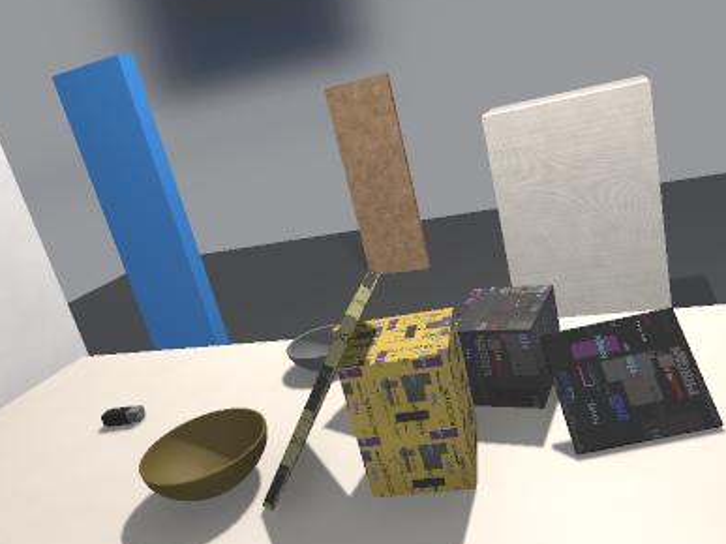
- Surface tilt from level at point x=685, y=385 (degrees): 45
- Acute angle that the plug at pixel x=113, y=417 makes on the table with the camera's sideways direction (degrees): 11
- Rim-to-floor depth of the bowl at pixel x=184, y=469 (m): 0.037
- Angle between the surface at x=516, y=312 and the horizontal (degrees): 0
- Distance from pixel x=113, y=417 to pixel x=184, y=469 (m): 0.178
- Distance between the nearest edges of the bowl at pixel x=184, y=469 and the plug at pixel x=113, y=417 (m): 0.137
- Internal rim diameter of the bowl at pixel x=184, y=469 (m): 0.102
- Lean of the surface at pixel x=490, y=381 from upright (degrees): 0
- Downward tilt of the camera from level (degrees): 16
